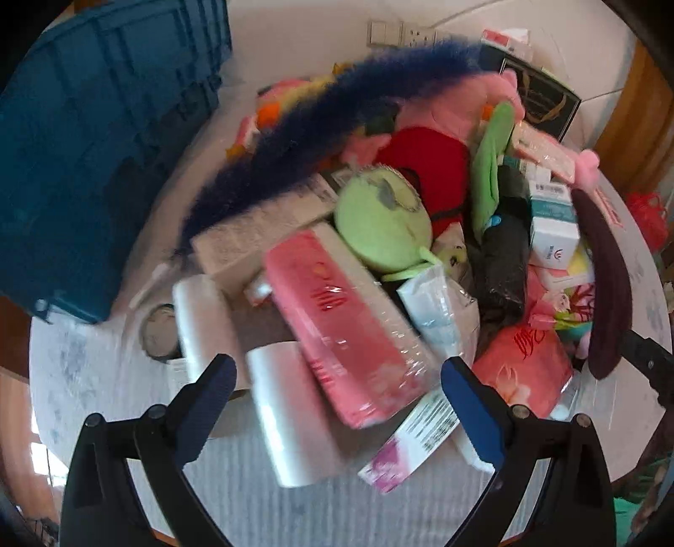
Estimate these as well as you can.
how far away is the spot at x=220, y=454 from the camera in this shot 16.0 cm.
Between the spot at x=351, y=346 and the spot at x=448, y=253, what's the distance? 7.5 cm.
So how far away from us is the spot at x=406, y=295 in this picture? 12.2 cm.
